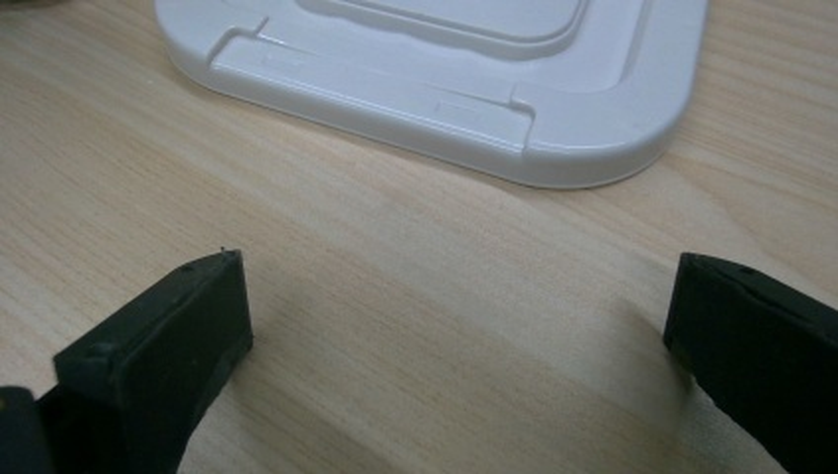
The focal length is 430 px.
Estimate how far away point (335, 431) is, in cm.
8.8
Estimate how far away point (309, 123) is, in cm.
12.6
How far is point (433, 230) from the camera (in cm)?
10.9
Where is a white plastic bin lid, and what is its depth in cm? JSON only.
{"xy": [530, 89], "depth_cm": 11.4}
